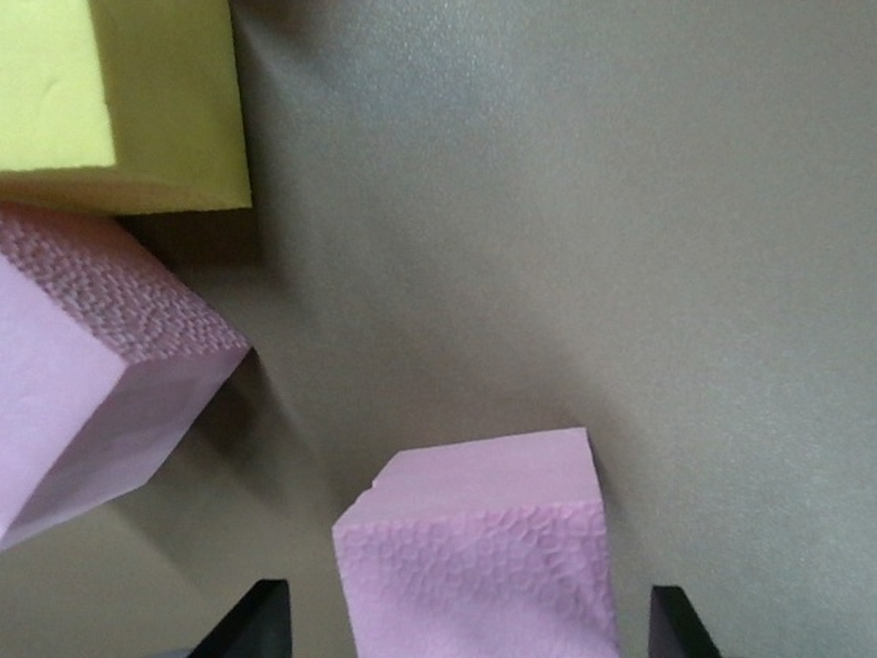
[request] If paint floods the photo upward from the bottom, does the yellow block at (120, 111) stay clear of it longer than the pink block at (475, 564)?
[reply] Yes
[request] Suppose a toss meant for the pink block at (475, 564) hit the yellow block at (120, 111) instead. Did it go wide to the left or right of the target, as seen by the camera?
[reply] Left
